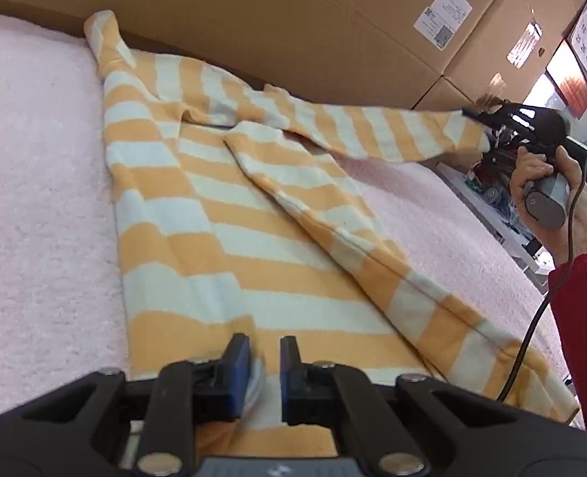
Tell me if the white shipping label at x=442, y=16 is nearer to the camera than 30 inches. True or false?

true

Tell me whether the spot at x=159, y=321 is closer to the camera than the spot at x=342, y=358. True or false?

true

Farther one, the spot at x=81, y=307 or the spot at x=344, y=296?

the spot at x=344, y=296

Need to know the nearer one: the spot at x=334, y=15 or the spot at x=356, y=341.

the spot at x=356, y=341

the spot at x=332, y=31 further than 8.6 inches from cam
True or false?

true

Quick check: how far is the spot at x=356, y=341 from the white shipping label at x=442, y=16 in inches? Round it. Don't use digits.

twenty inches

